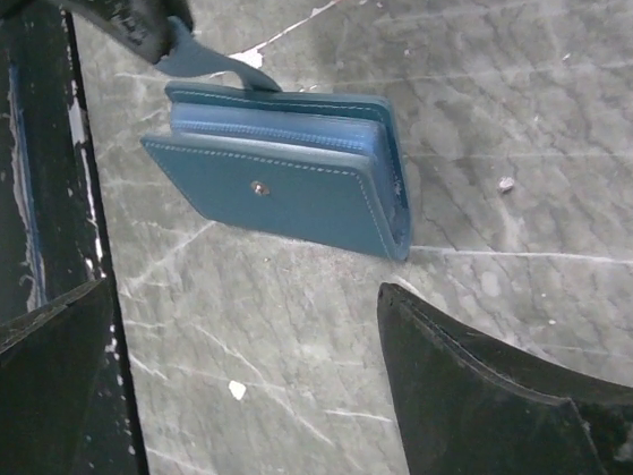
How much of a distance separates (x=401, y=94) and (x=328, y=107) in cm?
6.7

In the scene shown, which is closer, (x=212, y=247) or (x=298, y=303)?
(x=298, y=303)

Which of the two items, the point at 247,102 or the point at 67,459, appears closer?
the point at 67,459

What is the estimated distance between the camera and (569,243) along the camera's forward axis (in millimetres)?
197

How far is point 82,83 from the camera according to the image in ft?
1.081

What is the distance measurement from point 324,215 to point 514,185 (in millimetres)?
77

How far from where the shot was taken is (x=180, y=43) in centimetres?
14.8

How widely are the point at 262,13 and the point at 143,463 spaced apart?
10.40 inches

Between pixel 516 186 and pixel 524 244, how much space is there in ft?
0.076

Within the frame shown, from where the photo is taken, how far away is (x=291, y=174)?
182 millimetres

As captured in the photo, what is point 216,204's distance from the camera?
234 mm

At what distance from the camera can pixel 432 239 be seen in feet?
0.716

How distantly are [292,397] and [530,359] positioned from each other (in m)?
0.165

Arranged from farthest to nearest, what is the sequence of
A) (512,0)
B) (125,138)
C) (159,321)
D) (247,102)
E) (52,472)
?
1. (125,138)
2. (159,321)
3. (512,0)
4. (247,102)
5. (52,472)

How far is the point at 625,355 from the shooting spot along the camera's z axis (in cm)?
18.8

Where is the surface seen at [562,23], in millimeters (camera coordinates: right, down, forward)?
(96, -85, 204)

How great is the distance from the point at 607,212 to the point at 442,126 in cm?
7.1

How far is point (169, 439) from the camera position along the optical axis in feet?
0.879

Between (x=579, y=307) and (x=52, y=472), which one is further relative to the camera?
(x=579, y=307)

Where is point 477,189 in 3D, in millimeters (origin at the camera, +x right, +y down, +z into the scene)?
(66, -20, 212)

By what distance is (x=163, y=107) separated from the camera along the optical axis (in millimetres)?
289

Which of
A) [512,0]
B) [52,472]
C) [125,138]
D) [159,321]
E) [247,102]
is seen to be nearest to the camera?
[52,472]

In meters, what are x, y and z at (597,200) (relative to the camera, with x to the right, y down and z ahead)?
(0.104, -0.014, 0.195)
